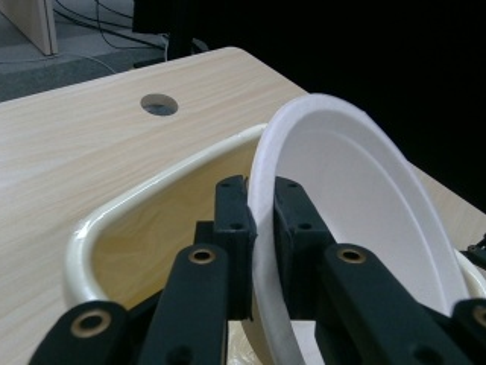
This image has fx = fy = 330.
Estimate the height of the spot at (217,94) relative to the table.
0.000 m
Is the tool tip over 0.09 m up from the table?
Yes
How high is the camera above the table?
0.263 m
